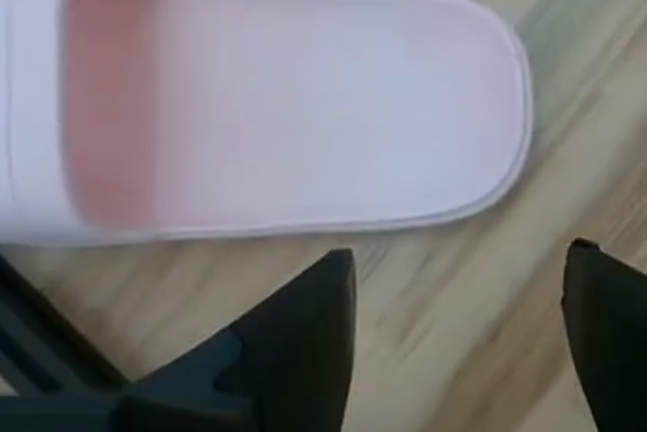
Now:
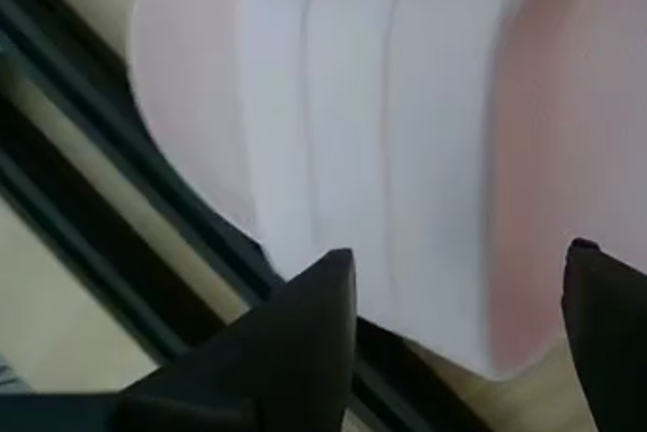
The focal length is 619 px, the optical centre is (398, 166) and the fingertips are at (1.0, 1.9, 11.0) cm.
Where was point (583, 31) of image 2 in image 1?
[165, 22]
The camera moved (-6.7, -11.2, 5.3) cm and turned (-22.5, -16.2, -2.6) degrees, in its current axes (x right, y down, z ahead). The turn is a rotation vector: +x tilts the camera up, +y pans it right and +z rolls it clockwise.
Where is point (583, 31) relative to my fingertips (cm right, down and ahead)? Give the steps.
Same point in image 1: (165, 22)
Lens distortion: small
Without the rotation = (165, 22) rotated by (22.5, 16.2, 2.6) degrees = (340, -265)
Parallax in y = -265 - 31 = -296 px
Pixels from centre = -265 - 166 = -431 px
Depth = (focal length * move down - pixels from centre * move ahead) / parallax = (619 * (-11.2) - (-431) * 5.3) / (-296) = (-6932.8 - (-2284.3)) / (-296) = -4648.5 / (-296) = 15.7 cm
Right of the camera = (x - centre x) * depth / focal length = (583 - 398) * 15.7 / 619 = 4.7 cm
Down from the camera = (y - centre y) * depth / focal length = (31 - 166) * 15.7 / 619 = -3.4 cm
Offset = (right, down, depth) - fingertips = (4.7, -3.4, 15.7) - (1.0, 1.9, 11.0) = (3.7, -5.3, 4.7) cm
Would closing now pinch that exact spot? no
